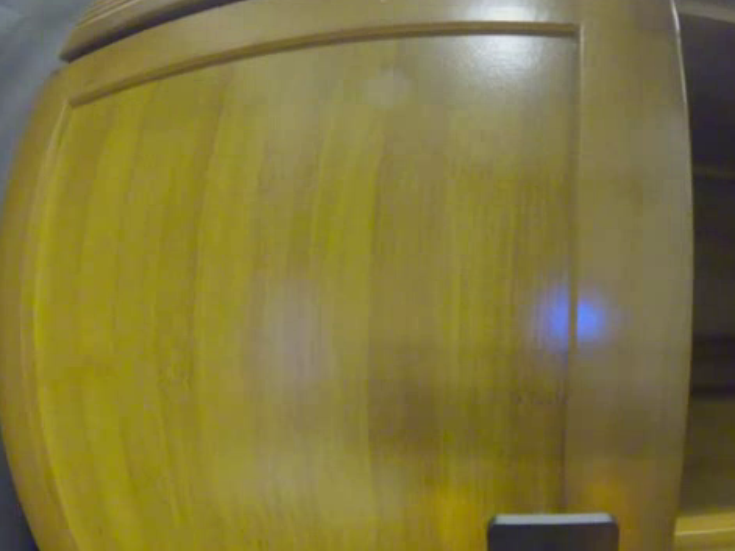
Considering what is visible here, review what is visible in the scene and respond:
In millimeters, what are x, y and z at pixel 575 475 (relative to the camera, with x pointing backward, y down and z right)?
(-125, 66, 58)

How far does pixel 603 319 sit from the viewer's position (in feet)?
0.419

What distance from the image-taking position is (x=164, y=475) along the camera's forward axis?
0.556 feet

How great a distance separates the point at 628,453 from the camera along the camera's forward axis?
0.121 metres

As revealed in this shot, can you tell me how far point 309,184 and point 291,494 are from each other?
0.370ft

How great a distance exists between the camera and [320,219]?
0.157 metres

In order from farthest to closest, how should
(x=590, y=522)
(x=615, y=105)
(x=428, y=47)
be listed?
(x=428, y=47)
(x=615, y=105)
(x=590, y=522)

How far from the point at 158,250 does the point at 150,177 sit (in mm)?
34

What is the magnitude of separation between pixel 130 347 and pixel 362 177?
0.112 meters

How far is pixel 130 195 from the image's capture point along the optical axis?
184mm

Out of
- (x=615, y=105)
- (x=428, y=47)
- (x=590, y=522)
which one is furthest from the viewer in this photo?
(x=428, y=47)

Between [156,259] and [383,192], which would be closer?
[383,192]

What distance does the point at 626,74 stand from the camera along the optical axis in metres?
0.134

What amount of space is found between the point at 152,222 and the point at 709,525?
0.804 feet

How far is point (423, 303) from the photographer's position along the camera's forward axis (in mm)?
144

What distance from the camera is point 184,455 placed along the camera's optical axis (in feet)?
0.546

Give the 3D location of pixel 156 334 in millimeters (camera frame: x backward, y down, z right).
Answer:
(-173, 21, -80)

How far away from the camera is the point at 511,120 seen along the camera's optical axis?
0.468 ft

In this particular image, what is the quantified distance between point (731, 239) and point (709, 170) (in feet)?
0.298

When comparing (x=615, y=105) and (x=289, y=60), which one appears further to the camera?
(x=289, y=60)

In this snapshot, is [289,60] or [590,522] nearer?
[590,522]

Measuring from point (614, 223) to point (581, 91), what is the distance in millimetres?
51

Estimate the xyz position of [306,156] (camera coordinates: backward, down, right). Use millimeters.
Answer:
(-161, -44, -22)
